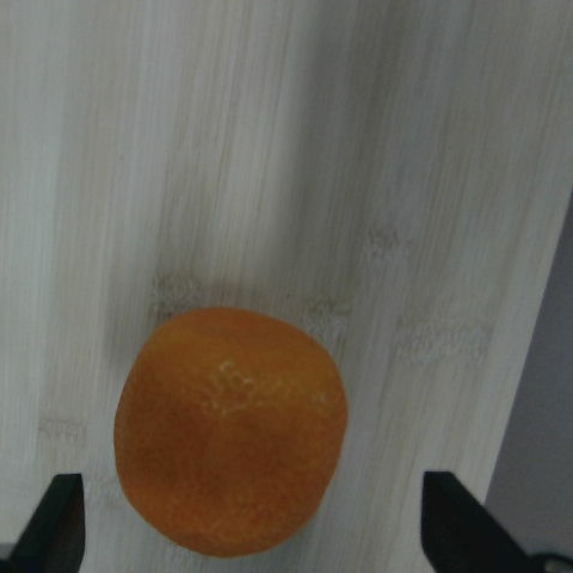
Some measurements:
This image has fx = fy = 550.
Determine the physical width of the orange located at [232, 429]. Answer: 6.4 centimeters
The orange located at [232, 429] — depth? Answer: 14.4 centimeters
